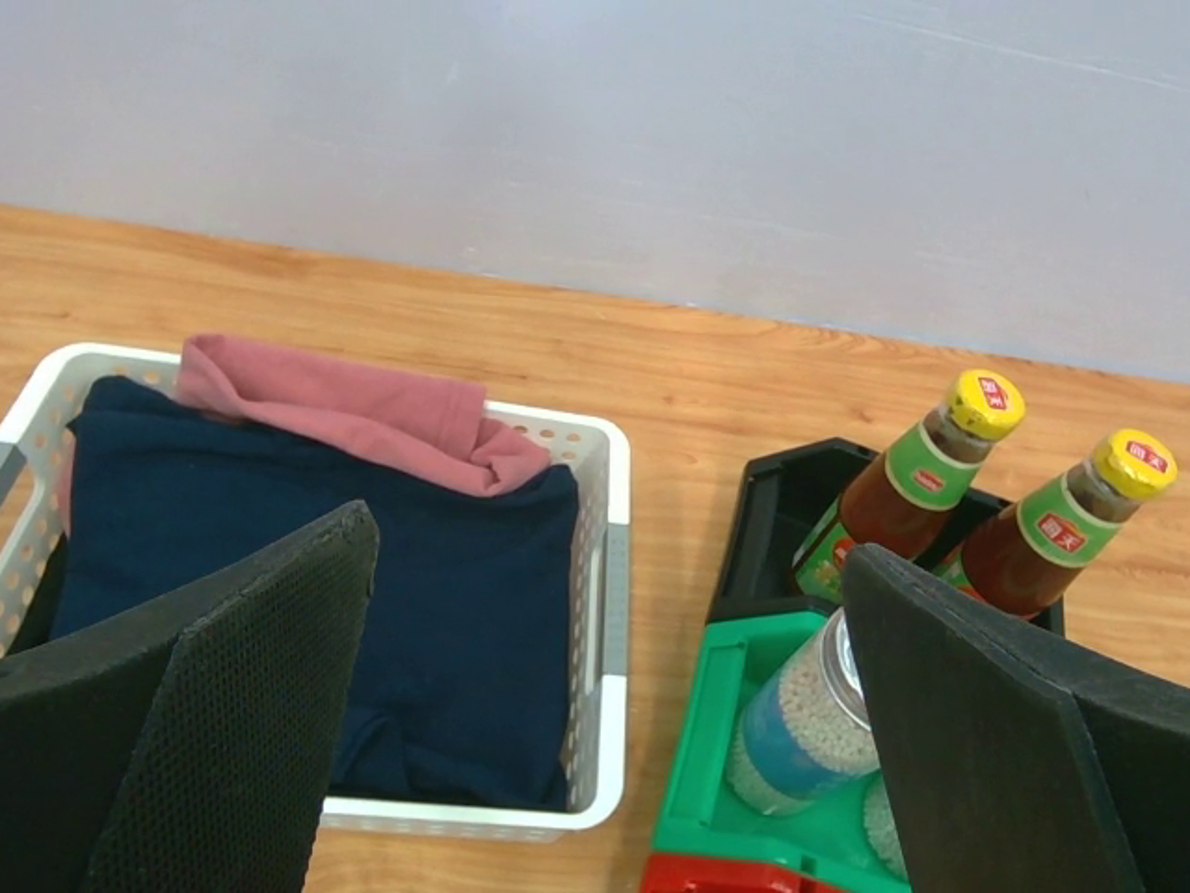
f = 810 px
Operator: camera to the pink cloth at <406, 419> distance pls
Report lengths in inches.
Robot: The pink cloth at <406, 419> has a depth from the camera of 16.3in.
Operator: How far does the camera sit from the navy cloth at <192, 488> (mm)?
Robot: The camera sees the navy cloth at <192, 488> at a depth of 384mm.
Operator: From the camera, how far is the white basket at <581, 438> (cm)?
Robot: Relative to the camera, the white basket at <581, 438> sits at a depth of 44.4cm.
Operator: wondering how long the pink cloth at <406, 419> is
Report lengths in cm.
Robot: A ruler laid along the pink cloth at <406, 419> would read about 18.7cm.
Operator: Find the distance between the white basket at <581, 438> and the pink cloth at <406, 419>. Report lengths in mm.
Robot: A string stretched from the white basket at <581, 438> to the pink cloth at <406, 419> would measure 94mm.
